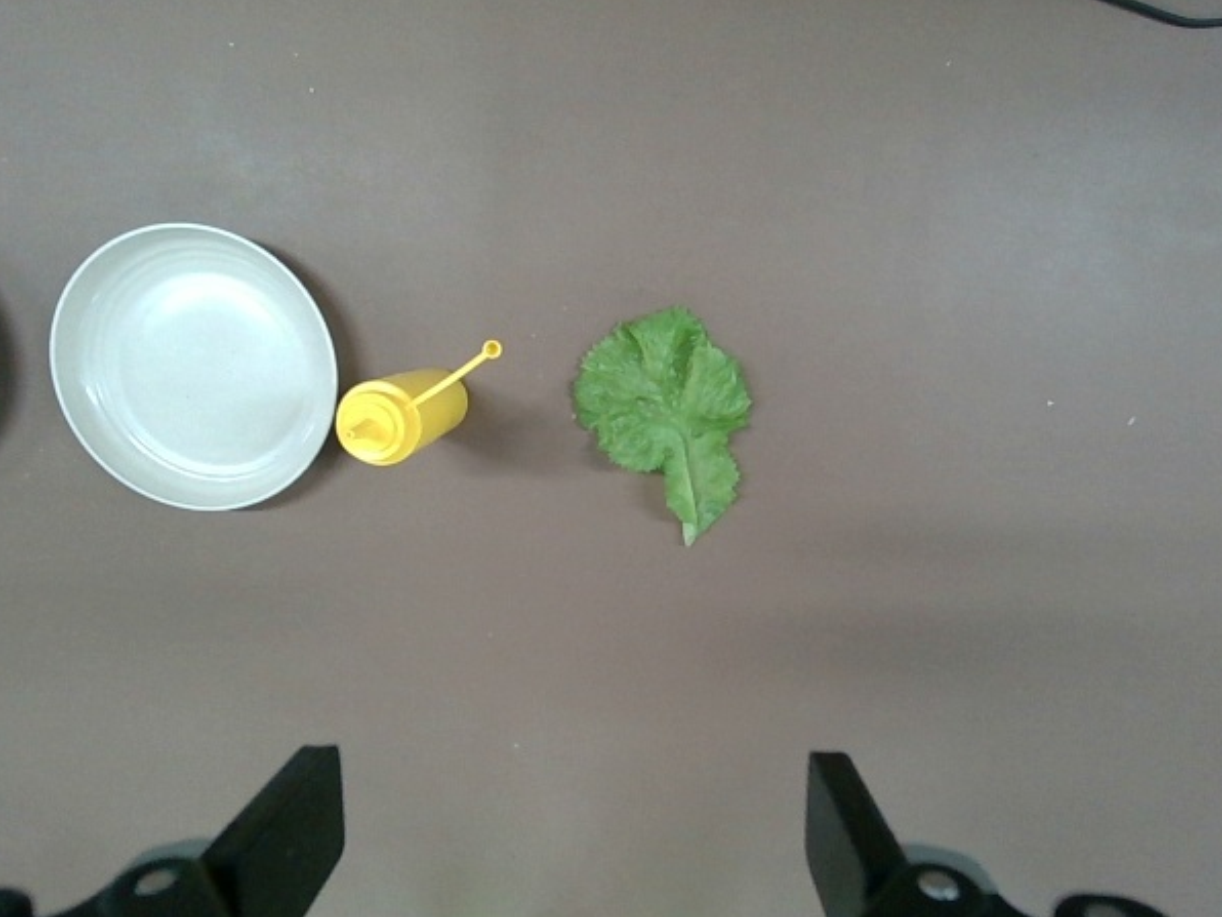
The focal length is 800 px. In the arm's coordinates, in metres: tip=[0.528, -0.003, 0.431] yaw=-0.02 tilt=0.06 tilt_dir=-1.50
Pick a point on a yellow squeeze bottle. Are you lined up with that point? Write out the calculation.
Yellow squeeze bottle: pixel (394, 415)
Spot straight below the gripper: (610, 462)
Offset right in the picture: about -0.114 m
Offset up in the picture: about 0.049 m
Picture right, in the arm's axes = (cos(yaw), sin(yaw)) = (cos(-0.02), sin(-0.02)) = (1.000, -0.020)
Picture up, in the arm's axes = (-sin(yaw), cos(yaw)) = (0.020, 1.000)
Move = offset right * picture right + offset up * picture up = -0.114 * (1.000, -0.020) + 0.049 * (0.020, 1.000) = (-0.113, 0.051) m
Goal = tip + move = (0.528, -0.003) + (-0.113, 0.051) = (0.415, 0.048) m
Distance to move = sqrt((-0.113)^2 + 0.051^2) = 0.124 m
Lined up (within 0.02 m)? 0.124 >= 0.02, so no
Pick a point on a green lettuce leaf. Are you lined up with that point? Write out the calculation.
Green lettuce leaf: pixel (663, 401)
Spot straight below the gripper: (610, 462)
Offset right in the picture: about 0.038 m
Offset up in the picture: about 0.044 m
Picture right, in the arm's axes = (cos(yaw), sin(yaw)) = (cos(-0.02), sin(-0.02)) = (1.000, -0.020)
Picture up, in the arm's axes = (-sin(yaw), cos(yaw)) = (0.020, 1.000)
Move = offset right * picture right + offset up * picture up = 0.038 * (1.000, -0.020) + 0.044 * (0.020, 1.000) = (0.039, 0.043) m
Goal = tip + move = (0.528, -0.003) + (0.039, 0.043) = (0.567, 0.040) m
Distance to move = sqrt(0.039^2 + 0.043^2) = 0.058 m
Lined up (within 0.02 m)? 0.058 >= 0.02, so no
